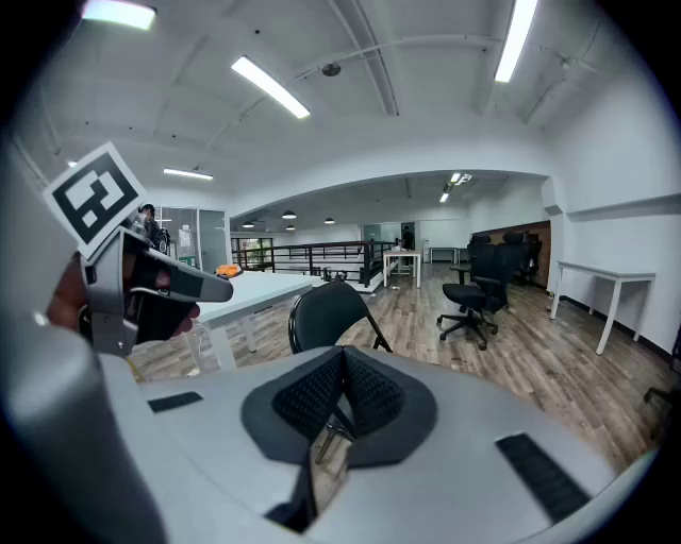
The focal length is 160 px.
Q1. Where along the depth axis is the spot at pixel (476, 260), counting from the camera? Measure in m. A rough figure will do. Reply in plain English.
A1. Somewhere near 1.9 m.

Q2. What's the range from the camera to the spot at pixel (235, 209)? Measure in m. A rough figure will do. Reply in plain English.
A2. 4.7 m.

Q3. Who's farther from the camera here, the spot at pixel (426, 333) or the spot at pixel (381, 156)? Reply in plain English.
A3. The spot at pixel (381, 156), I'd say.

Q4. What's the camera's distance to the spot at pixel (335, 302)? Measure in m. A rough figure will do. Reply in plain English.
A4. About 0.6 m.

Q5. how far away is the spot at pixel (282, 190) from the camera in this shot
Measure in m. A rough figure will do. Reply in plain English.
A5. About 3.7 m from the camera.

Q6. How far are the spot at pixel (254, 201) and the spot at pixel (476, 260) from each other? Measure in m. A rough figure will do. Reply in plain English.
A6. I'd say 5.4 m.

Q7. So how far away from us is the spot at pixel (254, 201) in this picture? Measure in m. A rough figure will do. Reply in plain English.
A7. It's roughly 4.2 m from the lens.

